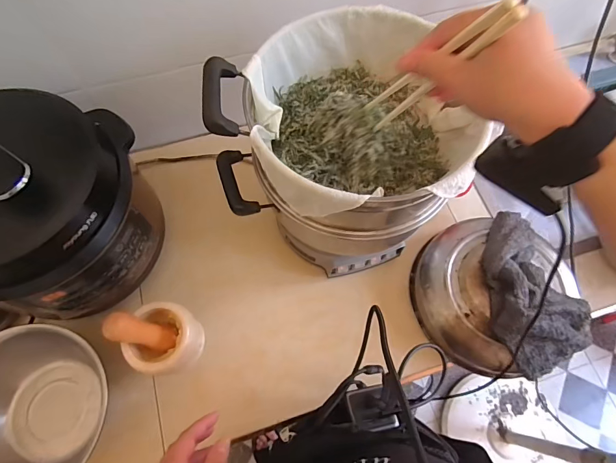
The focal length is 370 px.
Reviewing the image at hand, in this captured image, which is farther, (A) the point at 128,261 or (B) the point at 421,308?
(B) the point at 421,308

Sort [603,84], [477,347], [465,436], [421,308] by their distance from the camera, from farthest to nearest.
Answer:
[465,436] → [603,84] → [421,308] → [477,347]

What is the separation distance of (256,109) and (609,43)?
895mm

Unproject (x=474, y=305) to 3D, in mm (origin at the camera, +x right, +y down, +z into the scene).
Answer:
(262, 116, 585)

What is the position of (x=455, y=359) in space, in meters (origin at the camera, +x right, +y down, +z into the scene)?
(0.245, 0.212, 0.613)

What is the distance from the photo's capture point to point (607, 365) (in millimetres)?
1243

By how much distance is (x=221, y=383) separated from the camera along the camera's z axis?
60.3 centimetres

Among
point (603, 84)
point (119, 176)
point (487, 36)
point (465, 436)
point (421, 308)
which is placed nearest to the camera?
point (487, 36)

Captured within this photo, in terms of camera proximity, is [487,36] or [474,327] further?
[474,327]

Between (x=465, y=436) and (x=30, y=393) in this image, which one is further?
(x=465, y=436)

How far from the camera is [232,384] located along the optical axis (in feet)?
1.991

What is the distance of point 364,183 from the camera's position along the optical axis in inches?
18.50

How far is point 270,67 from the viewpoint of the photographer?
48.7 centimetres

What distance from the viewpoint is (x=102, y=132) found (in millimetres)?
520

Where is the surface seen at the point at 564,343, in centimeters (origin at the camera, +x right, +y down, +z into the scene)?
(37.8, 16.5, 54.4)

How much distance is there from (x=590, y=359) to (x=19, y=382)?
160.1cm

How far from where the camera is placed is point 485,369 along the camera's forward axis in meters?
0.588

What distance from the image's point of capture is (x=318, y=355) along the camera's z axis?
25.28 inches

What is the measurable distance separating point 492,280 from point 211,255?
483 mm

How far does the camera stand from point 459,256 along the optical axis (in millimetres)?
617

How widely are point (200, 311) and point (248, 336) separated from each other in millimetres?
95

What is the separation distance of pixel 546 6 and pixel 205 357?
109.4cm

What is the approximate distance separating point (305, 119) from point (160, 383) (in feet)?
1.540
